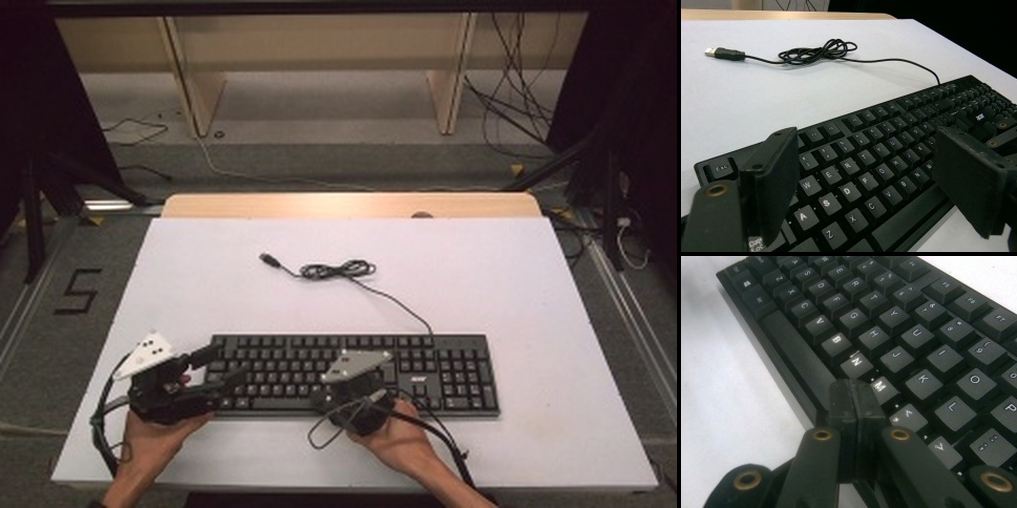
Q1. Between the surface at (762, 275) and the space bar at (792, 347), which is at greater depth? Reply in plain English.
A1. The surface at (762, 275) sits farther back.

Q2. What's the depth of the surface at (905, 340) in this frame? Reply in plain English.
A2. The depth is 0.127 meters.

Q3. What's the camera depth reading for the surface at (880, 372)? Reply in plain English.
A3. That's 0.124 meters.

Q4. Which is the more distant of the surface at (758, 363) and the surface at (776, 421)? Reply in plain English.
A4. It's the surface at (758, 363).

